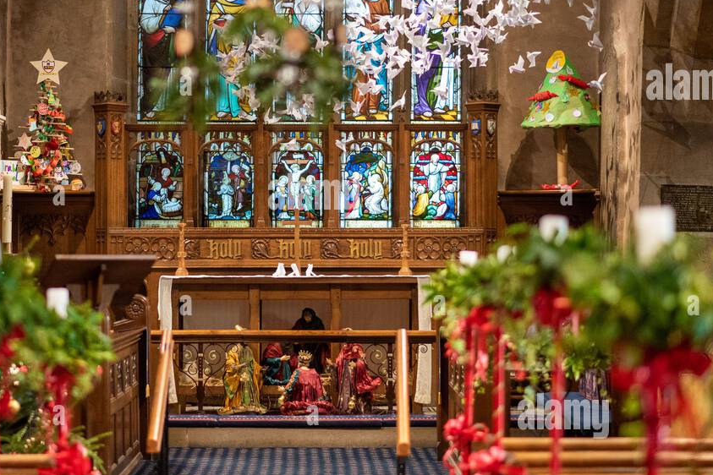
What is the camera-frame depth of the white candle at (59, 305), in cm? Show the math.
Opposite edges: (62, 287), (62, 318)
Actual size across the line of sight ≈ 9.4 cm
Apparent size = 318 - 287 = 31 px
Focal length ≈ 1300 px
Distance from the camera = focal length · actual size / apparent size = 1300 · 9.4 / 31 = 394.2 cm
